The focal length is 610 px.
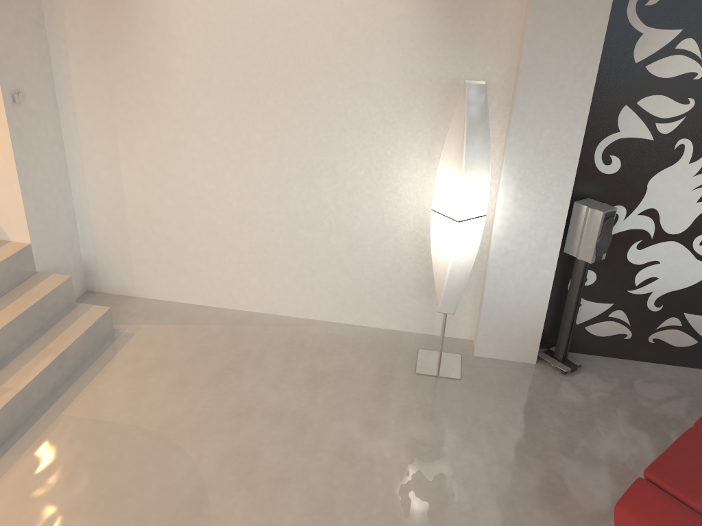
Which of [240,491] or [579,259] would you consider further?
[579,259]

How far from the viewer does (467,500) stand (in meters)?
2.92

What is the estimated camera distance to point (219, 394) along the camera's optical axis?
3.56m

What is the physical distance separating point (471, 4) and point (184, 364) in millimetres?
2722

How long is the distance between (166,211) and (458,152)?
211 cm

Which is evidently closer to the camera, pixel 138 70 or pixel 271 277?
pixel 138 70

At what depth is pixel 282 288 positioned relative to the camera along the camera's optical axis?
4317 mm

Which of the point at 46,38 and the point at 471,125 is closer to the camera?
the point at 471,125

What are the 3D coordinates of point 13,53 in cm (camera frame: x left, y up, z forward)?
(198, 123, 356)

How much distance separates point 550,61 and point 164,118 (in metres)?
2.38

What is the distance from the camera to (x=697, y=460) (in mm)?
2181

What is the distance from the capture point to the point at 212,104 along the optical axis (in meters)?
3.84

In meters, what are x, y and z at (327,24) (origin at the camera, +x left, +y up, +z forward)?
(0.14, 1.38, 3.53)

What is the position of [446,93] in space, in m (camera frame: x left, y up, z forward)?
(-0.56, 1.00, 3.58)

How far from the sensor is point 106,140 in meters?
4.06

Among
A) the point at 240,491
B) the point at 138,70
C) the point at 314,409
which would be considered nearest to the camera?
the point at 240,491

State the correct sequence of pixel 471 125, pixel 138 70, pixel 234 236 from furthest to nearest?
pixel 234 236 → pixel 138 70 → pixel 471 125

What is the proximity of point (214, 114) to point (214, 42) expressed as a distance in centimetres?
44

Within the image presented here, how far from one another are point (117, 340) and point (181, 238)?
2.67 feet

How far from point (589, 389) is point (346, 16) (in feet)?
8.81

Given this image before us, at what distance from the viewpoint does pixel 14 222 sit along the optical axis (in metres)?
3.86

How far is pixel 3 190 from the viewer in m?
3.78

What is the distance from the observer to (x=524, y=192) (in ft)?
11.6
